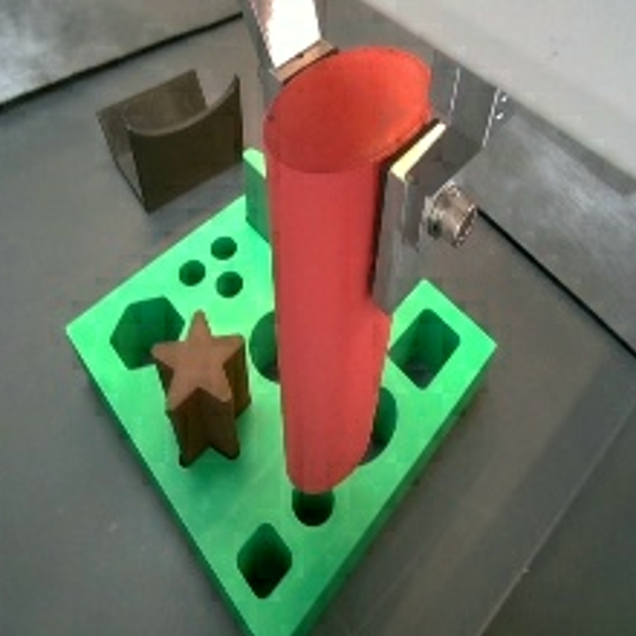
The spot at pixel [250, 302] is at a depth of 352 millimeters.
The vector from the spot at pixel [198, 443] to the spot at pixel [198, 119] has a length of 274 millimeters.
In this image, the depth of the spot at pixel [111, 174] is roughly 496 millimeters.
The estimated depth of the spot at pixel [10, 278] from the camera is 418 millimeters.
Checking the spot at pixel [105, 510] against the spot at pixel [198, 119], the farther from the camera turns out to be the spot at pixel [198, 119].
